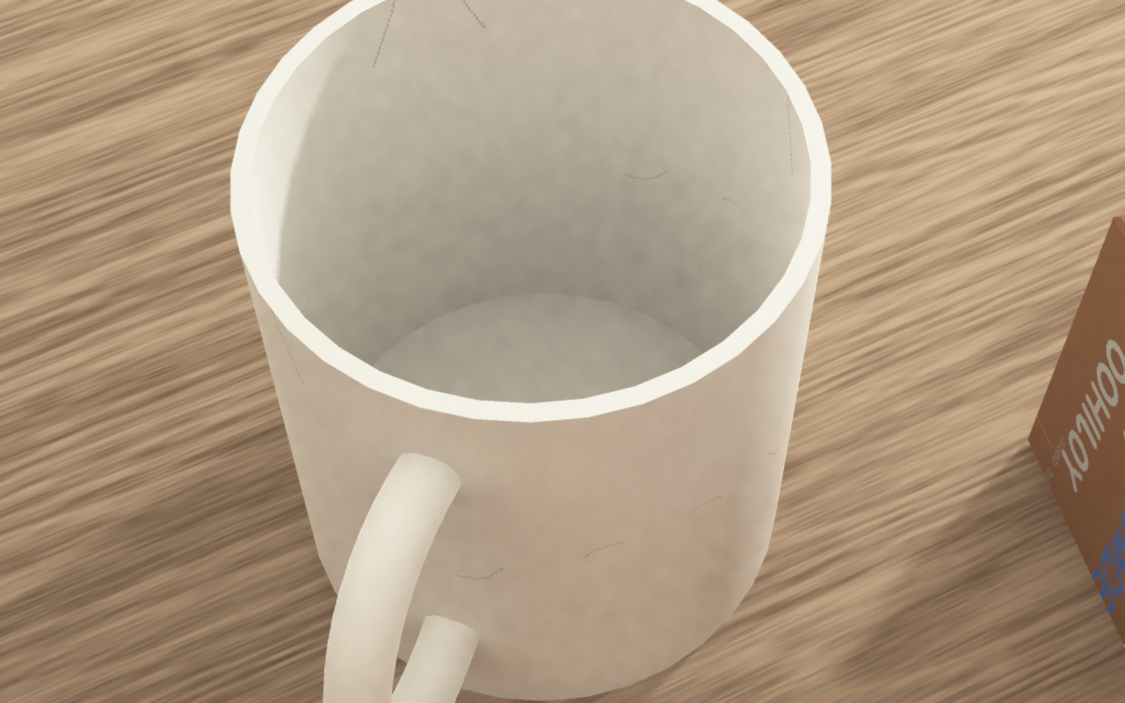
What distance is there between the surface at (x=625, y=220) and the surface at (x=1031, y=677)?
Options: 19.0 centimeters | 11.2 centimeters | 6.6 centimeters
11.2 centimeters
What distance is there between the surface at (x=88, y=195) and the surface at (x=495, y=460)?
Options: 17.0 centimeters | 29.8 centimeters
17.0 centimeters
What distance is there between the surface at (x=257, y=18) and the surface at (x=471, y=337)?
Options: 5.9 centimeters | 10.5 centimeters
10.5 centimeters
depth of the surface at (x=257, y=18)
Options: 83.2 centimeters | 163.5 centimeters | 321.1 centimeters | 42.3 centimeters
42.3 centimeters
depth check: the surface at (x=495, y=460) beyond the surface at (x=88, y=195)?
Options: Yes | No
No
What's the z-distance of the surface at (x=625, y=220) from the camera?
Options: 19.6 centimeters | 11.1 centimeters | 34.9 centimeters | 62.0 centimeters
34.9 centimeters
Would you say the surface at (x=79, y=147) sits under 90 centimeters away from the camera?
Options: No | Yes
Yes
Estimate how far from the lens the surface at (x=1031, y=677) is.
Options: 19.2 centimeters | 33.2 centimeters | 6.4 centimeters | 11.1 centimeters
33.2 centimeters
